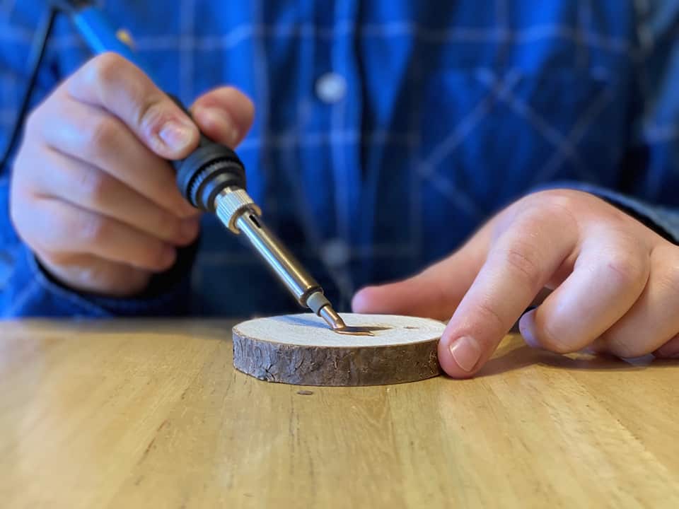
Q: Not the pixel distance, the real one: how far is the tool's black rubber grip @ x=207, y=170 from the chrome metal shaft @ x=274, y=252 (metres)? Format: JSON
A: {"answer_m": 0.054}
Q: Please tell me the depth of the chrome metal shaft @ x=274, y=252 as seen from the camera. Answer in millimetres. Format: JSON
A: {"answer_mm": 436}
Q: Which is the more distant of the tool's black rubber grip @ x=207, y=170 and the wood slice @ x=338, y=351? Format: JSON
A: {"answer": "tool's black rubber grip"}
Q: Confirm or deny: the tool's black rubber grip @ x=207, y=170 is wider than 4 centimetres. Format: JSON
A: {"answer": false}
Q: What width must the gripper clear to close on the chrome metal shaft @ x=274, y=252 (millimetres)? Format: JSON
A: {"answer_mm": 10}
